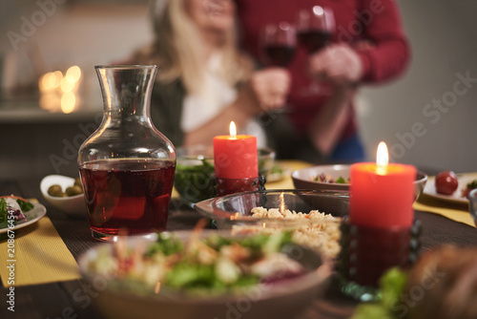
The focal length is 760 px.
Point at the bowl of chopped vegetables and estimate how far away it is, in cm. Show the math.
Position in the image: (338, 179)
Endpoints: (292, 176), (425, 182)
Apparent size = sqrt((425 - 292)^2 + (182 - 176)^2) = 133 px
True size: about 21.1 cm
Depth = focal length * true size / apparent size = 760 * 21.1 / 133 = 120.6 cm
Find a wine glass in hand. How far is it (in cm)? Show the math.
Position in the image: (278, 48)
Endpoints: (277, 112), (279, 23)
Apparent size = sqrt((279 - 277)^2 + (112 - 23)^2) = 89 px
True size: about 20.7 cm
Depth = focal length * true size / apparent size = 760 * 20.7 / 89 = 176.8 cm
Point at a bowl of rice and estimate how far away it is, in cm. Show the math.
Position in the image: (282, 215)
Endpoints: (195, 207), (340, 221)
Apparent size = sqrt((340 - 195)^2 + (221 - 207)^2) = 146 px
True size: about 18.4 cm
Depth = focal length * true size / apparent size = 760 * 18.4 / 146 = 95.8 cm
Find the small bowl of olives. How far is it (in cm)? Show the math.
Position in the image: (64, 194)
Endpoints: (43, 178), (86, 212)
Apparent size = sqrt((86 - 43)^2 + (212 - 178)^2) = 55 px
True size: about 8.2 cm
Depth = focal length * true size / apparent size = 760 * 8.2 / 55 = 113.3 cm
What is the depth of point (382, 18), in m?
2.38
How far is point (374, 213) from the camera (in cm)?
79.6
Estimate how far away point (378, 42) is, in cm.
243.4
